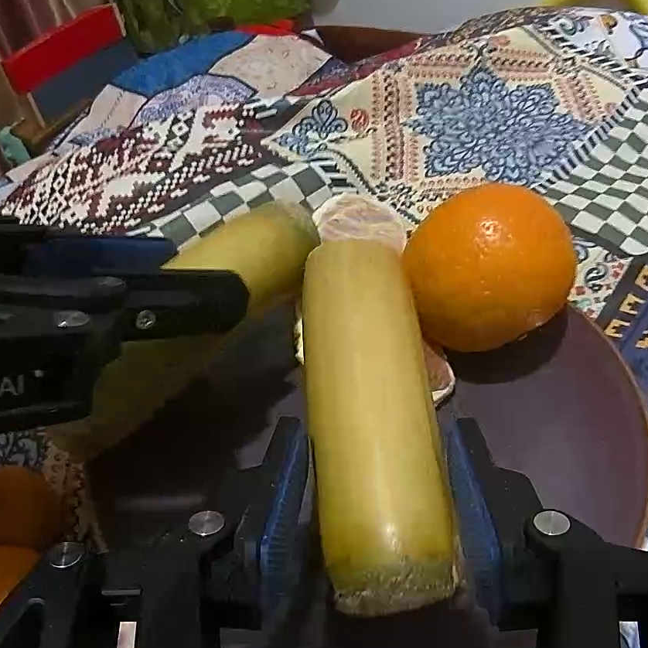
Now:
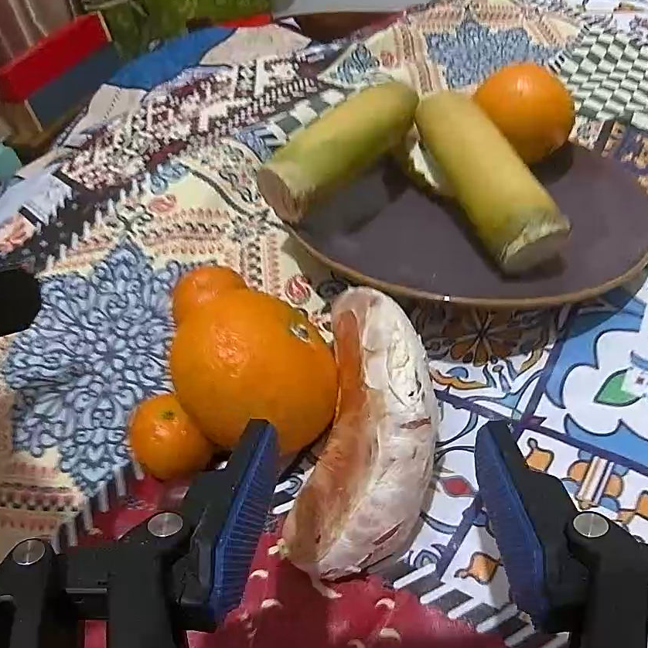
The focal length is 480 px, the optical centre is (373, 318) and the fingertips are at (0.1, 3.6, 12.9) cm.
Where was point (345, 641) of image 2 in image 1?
out of view
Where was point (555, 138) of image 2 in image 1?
[528, 322]
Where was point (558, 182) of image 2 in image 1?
[528, 377]
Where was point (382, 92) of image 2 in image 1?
[276, 220]
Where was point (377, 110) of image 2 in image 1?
[259, 252]
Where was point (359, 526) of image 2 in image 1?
out of view
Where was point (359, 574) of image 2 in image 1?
out of view
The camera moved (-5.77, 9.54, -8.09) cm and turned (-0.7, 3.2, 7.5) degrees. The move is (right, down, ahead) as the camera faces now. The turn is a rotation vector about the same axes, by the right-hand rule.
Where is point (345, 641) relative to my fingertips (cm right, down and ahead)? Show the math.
Same point in image 1: out of view, so can't triangulate
Depth by eye ≈ 12.1 cm
Right of the camera ≈ -0.9 cm
Down from the camera ≈ 9.8 cm
Offset = (right, down, depth) - fingertips = (-0.9, 9.8, 12.1) - (0.1, 3.6, 12.9) = (-1.0, 6.2, -0.8) cm
Is that point where the fingertips would close? no
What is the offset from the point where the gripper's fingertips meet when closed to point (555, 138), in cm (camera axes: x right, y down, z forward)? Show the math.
Same point in image 1: (528, 322)
Lens distortion: too large to triangulate
Depth by eye ≈ 24.2 cm
Right of the camera ≈ 10.2 cm
Down from the camera ≈ -10.1 cm
Offset = (right, down, depth) - fingertips = (10.2, -10.1, 24.2) - (0.1, 3.6, 12.9) = (10.1, -13.7, 11.3) cm
Is that point where the fingertips would close? no
